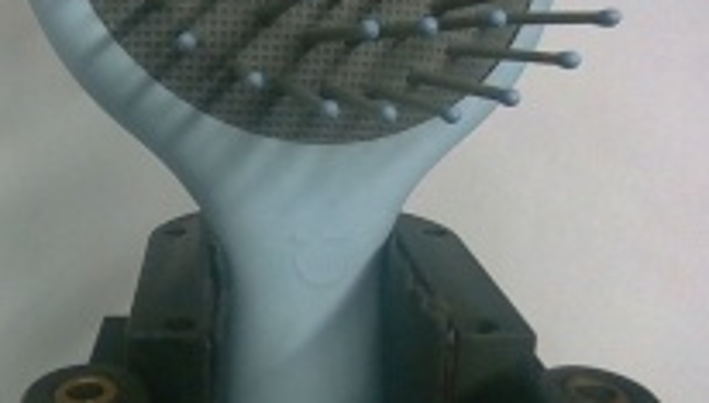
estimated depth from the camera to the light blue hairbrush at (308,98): 8.2 cm
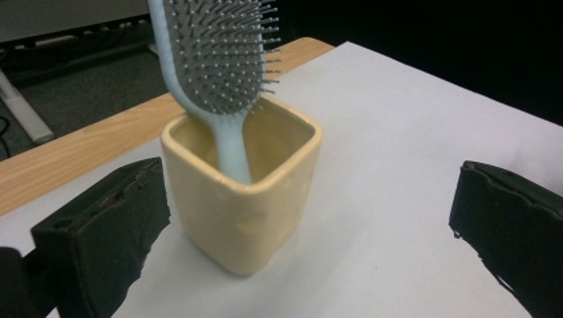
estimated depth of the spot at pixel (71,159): 31.8 cm
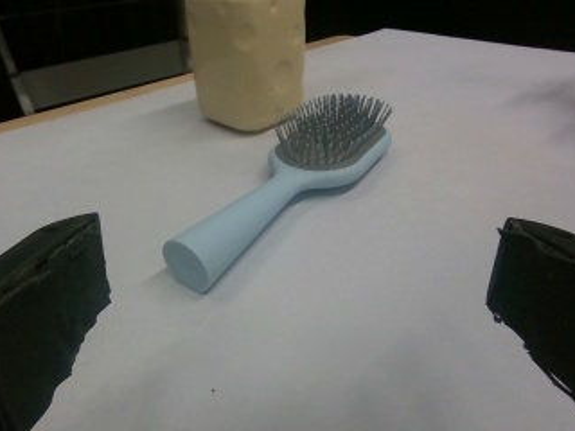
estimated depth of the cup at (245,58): 30.9 cm
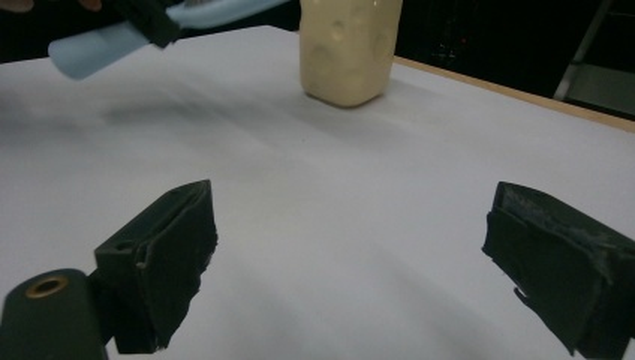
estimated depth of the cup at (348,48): 30.7 cm
